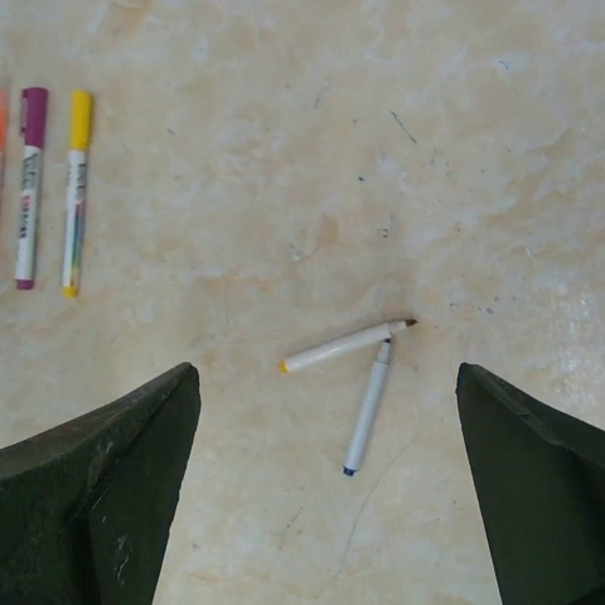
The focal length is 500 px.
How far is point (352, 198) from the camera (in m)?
0.300
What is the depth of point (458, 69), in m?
0.286
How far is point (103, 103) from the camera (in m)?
0.334
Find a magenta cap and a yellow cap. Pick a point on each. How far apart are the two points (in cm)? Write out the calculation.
Magenta cap: at (33, 97), depth ~ 33.4 cm
Yellow cap: at (81, 100), depth ~ 32.6 cm
Gap across the image ~ 3.8 cm
Depth gap = 33.4 - 32.6 = 0.8 cm
Distance = sqrt(gap across the image**2 + depth gap**2) = sqrt(3.8**2 + 0.8**2) = 3.9 cm
